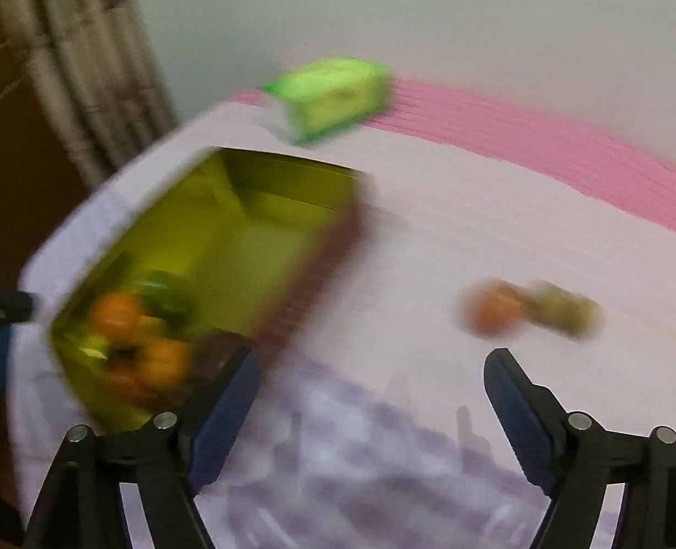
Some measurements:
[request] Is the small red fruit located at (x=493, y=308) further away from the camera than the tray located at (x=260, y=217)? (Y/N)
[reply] N.
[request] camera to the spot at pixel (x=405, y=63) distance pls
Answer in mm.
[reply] 427 millimeters.
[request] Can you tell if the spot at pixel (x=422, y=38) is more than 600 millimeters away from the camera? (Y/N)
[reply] N.
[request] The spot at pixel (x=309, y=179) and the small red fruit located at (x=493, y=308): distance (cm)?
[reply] 17.3 centimeters.
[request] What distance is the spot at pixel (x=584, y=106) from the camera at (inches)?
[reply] 11.6 inches.
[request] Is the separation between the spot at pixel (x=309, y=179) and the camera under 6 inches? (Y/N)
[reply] N.
